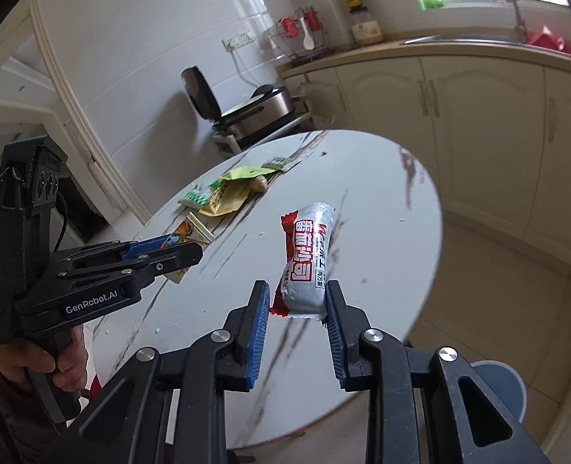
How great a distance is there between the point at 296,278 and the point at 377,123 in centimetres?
102.0

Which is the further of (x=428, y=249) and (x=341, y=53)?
(x=341, y=53)

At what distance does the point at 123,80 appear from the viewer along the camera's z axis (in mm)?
801

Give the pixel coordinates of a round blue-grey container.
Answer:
(498, 386)

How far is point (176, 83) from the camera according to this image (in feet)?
3.087

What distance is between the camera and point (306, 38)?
3.272 ft

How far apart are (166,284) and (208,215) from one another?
0.117 metres

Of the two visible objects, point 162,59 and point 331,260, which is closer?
point 331,260

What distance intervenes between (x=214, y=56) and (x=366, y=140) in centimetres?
107.0

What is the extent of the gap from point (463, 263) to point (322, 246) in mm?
965

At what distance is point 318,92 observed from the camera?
1.064 meters

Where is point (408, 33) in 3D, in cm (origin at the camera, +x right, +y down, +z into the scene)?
(63.5, -103.7, 86.9)

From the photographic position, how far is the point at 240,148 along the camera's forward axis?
98.9cm

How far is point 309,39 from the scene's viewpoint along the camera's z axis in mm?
1005

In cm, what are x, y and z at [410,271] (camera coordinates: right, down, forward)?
(9.2, 3.0, 16.6)

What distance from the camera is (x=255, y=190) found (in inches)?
14.00

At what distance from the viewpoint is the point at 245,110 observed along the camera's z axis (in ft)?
3.005
